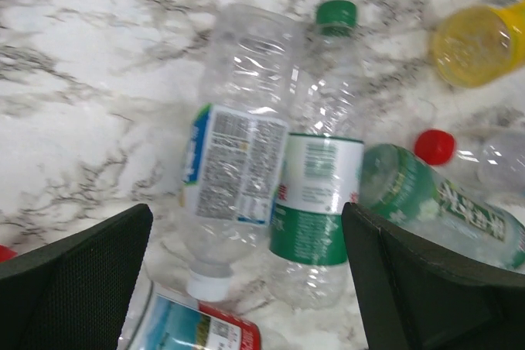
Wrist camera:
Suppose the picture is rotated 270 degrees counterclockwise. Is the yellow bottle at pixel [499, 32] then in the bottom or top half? bottom
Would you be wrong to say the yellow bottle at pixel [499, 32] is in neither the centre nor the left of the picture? no
